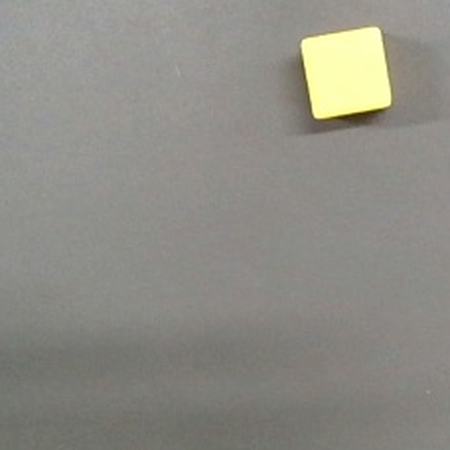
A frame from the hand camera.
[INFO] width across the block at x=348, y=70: 0.048 m.
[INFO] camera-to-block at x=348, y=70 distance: 0.467 m.
